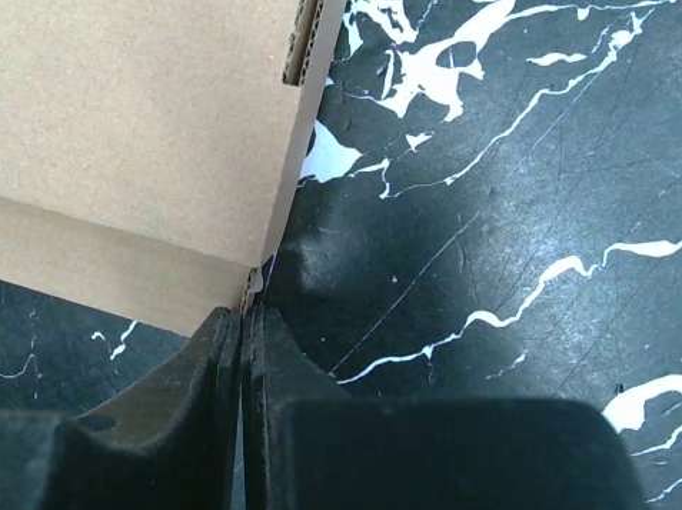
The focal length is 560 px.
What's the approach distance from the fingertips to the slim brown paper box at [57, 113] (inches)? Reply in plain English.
Projected onto the approach axis, the distance from the fingertips to the slim brown paper box comes to 0.9 in.
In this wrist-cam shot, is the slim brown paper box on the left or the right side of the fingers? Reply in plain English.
The lateral correction needed for the slim brown paper box is to the left.
